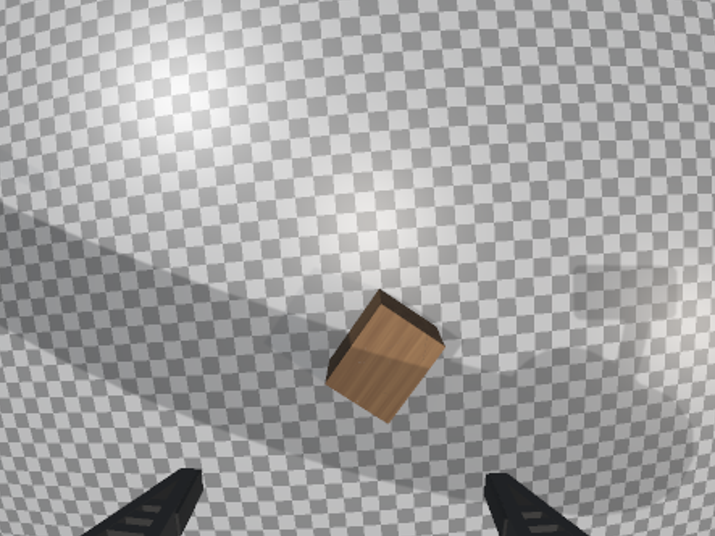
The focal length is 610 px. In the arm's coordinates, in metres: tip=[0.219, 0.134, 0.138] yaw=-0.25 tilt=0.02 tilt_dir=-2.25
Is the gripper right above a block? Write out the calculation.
Block: pixel (384, 357)
Spot straight below the gripper: (356, 302)
Offset right in the picture ≈ 0.017 m
Offset up in the picture ≈ -0.022 m
Picture right, in the arm's axes = (cos(yaw), sin(yaw)) = (cos(-0.25), sin(-0.25)) = (0.969, -0.247)
Picture up, in the arm's axes = (-sin(yaw), cos(yaw)) = (0.247, 0.969)
Move = offset right × picture right + offset up × picture up = 0.017 × (0.969, -0.247) + (-0.022) × (0.247, 0.969) = (0.011, -0.026) m
Goal = tip + move = (0.219, 0.134) + (0.011, -0.026) = (0.230, 0.108) m
Distance to move = √(0.011² + (-0.026)²) = 0.028 m
Lined up (within 0.02 m)? 0.028 ≥ 0.02, so no
